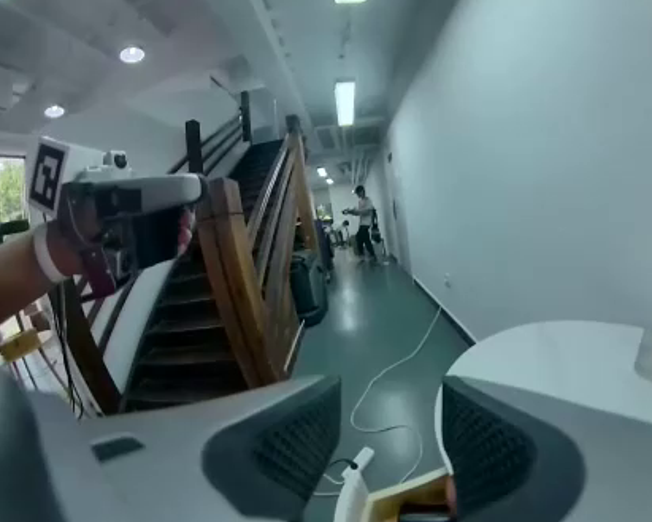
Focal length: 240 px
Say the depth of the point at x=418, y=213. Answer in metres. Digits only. 2.299
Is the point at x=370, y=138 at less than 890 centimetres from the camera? Yep.
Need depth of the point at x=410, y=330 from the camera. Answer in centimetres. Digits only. 188.9
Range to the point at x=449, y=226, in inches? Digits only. 60.2
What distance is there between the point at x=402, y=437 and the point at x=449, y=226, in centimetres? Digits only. 137.3
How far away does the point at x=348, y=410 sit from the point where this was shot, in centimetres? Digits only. 127.4
